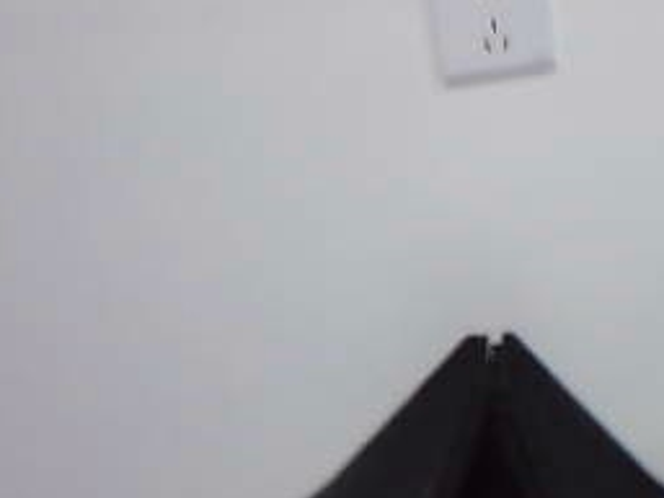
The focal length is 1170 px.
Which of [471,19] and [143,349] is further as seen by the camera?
[143,349]

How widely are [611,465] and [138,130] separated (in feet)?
2.680

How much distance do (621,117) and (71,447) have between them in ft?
1.666

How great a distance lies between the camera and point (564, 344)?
948 mm

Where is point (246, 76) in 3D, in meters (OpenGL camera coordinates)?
(-0.063, 0.128, -0.874)

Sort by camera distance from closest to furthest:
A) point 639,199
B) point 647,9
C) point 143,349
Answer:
point 647,9, point 639,199, point 143,349

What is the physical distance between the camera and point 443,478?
0.322 ft

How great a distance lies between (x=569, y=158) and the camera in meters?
0.888

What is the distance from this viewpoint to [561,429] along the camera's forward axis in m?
0.106

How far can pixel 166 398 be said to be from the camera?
0.973 meters

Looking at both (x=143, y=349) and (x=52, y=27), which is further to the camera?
(x=143, y=349)

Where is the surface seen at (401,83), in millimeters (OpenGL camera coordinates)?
(51, 123, -871)

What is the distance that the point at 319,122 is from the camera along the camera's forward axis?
34.83 inches

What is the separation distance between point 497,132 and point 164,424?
35.6 centimetres

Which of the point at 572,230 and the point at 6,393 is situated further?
the point at 6,393

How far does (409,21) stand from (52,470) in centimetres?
46.1

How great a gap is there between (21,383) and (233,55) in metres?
0.312

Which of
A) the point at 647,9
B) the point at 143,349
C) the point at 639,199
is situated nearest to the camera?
the point at 647,9

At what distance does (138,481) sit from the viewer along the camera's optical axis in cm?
100.1

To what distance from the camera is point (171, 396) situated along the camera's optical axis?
972 mm

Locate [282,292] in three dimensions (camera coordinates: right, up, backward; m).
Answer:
(-0.038, -0.034, -0.938)

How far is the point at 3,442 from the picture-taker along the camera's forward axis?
98.8 centimetres

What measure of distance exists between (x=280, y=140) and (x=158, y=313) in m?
0.170
